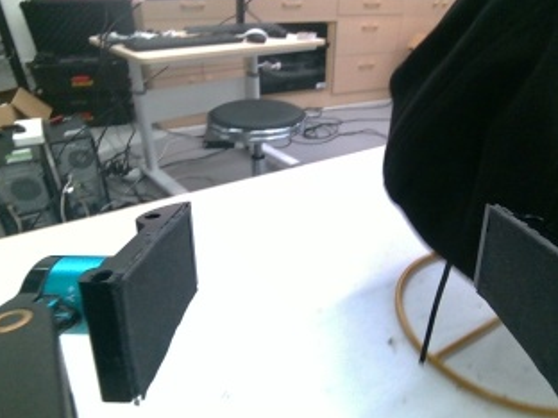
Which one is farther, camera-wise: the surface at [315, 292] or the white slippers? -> not visible
